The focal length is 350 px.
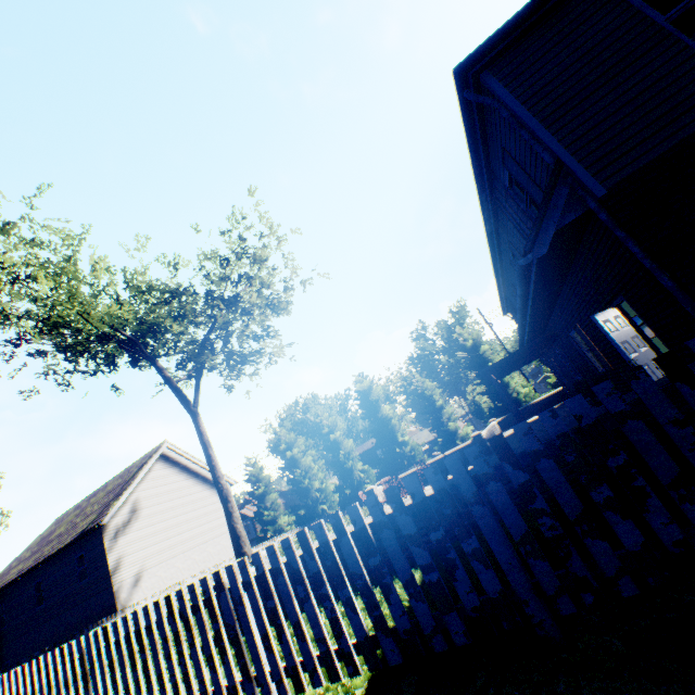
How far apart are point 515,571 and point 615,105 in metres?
6.75

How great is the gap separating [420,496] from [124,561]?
81.3 ft

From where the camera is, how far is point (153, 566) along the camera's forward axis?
2139 centimetres

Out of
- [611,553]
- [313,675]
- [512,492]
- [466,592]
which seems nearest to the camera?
[611,553]

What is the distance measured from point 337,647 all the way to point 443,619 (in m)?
1.07

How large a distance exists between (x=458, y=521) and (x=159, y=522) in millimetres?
26387

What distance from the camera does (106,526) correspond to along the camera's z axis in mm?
20547

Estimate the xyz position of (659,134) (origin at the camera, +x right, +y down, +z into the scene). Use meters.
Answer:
(4.57, -3.13, 5.09)

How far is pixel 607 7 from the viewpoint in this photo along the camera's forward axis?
5.61 m

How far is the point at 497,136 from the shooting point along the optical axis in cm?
738

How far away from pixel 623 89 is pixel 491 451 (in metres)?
12.5

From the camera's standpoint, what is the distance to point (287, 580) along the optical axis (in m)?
3.36

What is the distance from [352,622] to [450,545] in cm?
116

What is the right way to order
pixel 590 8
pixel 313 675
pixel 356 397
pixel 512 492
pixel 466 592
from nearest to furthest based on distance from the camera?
1. pixel 466 592
2. pixel 313 675
3. pixel 512 492
4. pixel 590 8
5. pixel 356 397

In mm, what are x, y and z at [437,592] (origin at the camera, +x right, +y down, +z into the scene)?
(714, 1952, 2770)

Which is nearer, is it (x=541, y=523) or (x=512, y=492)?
(x=541, y=523)

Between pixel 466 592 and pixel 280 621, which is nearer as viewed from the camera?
pixel 466 592

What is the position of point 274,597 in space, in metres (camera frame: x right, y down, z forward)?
(-0.72, 2.44, 3.39)

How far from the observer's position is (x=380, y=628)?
9.59 feet

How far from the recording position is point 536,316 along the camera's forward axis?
38.8ft

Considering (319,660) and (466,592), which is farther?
(319,660)

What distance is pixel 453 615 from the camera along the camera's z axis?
106 inches

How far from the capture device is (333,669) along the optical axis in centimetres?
305
